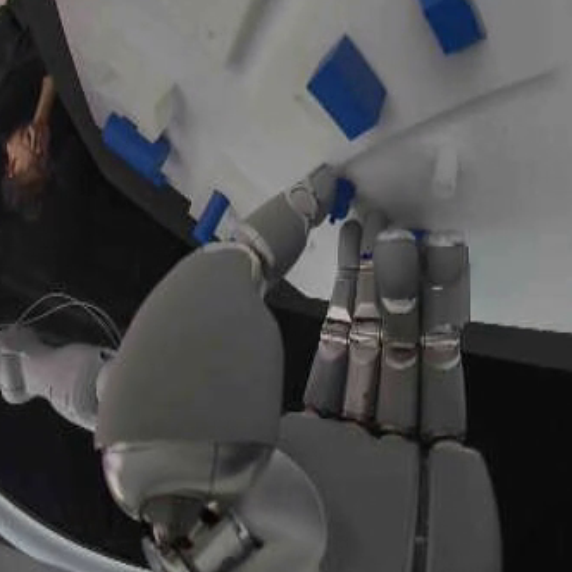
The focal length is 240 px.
- pixel [219, 145] distance to camera (inches): 6.3
- pixel [200, 197] distance to camera (inches): 9.0
- pixel [243, 162] distance to camera (inches): 6.4
- pixel [262, 109] distance to camera (inches): 4.1
- pixel [391, 109] distance to camera (inches): 2.8
- pixel [472, 329] distance to camera (inches): 7.7
